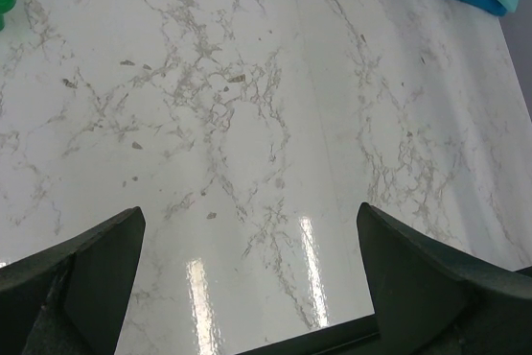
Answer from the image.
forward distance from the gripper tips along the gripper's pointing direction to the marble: 27.9 cm
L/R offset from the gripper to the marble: left: 0.8 cm
